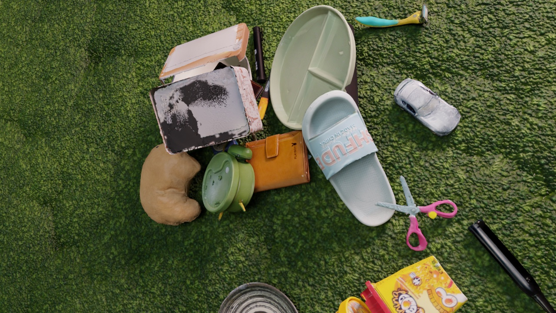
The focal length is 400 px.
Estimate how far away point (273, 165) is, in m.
0.76
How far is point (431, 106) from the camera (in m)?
0.67
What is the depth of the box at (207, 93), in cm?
76.3
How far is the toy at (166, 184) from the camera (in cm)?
83.6
